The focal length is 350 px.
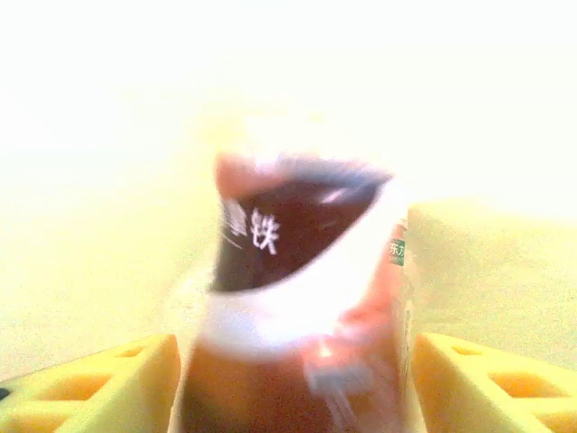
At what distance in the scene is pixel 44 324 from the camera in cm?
31.0

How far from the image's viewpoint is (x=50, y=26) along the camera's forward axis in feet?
1.183

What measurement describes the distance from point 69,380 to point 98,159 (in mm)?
316

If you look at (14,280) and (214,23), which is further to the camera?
(214,23)

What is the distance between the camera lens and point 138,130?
345 mm

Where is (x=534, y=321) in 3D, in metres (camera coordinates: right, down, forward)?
(0.191, 0.079, 0.274)

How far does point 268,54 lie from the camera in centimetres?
35.8

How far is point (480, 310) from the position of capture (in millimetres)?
272

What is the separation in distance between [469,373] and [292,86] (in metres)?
0.327

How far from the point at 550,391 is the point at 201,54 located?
38.4cm

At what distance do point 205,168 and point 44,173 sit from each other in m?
0.153

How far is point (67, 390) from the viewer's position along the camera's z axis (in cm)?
7.0

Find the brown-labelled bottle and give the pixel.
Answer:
[288,271]

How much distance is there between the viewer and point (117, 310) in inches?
12.38

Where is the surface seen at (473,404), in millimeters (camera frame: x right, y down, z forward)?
(34, 34, 65)

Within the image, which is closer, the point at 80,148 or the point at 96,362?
the point at 96,362

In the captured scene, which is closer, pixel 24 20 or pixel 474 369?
pixel 474 369

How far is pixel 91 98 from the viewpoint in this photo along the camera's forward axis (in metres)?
0.349
